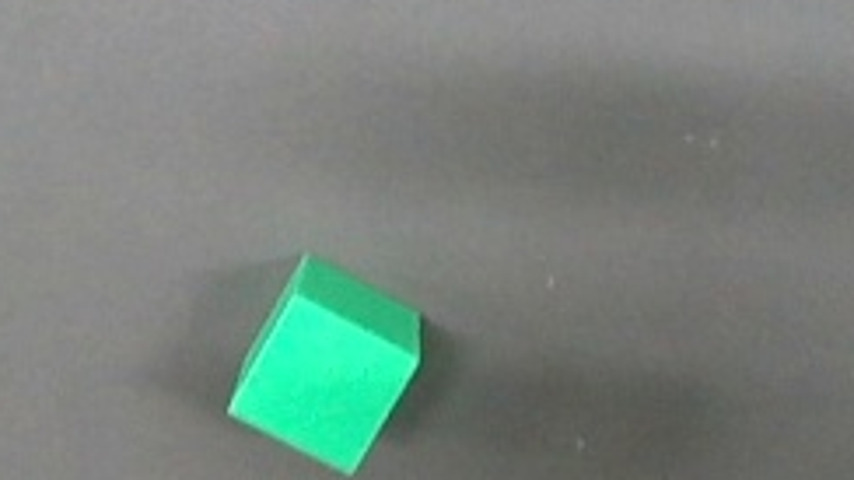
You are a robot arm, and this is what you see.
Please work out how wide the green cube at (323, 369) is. 3.8 cm
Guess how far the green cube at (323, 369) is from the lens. 32.6 cm
